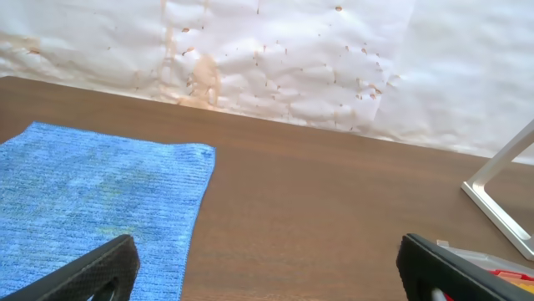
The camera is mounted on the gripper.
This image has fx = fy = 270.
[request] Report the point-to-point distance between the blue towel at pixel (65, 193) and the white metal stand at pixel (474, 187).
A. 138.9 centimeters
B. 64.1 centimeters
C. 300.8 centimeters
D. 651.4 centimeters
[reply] B
